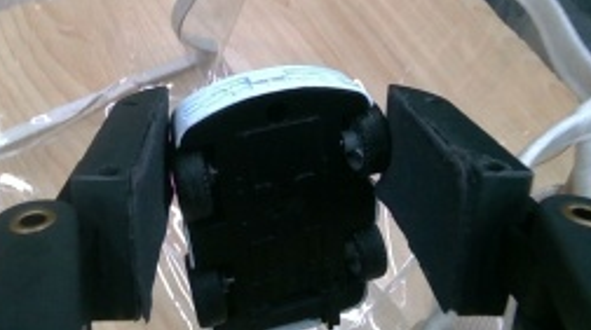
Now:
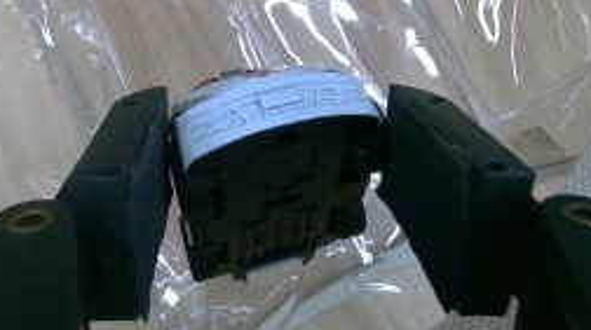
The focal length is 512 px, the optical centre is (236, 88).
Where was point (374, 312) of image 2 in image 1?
out of view
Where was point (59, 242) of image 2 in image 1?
on the gripper
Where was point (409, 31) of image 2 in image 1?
hidden
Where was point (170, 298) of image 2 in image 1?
out of view
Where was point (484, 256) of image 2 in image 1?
on the gripper
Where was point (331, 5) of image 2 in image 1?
hidden
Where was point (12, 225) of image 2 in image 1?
on the gripper
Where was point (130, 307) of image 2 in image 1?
on the gripper
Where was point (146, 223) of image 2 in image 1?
on the gripper
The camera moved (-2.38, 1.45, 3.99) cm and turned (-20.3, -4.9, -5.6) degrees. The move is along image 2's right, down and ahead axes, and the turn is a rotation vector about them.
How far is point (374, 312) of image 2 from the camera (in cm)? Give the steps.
In image 1: out of view, so can't triangulate
Estimated depth ≈ 24.6 cm
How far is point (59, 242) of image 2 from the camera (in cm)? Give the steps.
In image 1: it moves with the camera, so can't triangulate
Estimated depth ≈ 6.3 cm
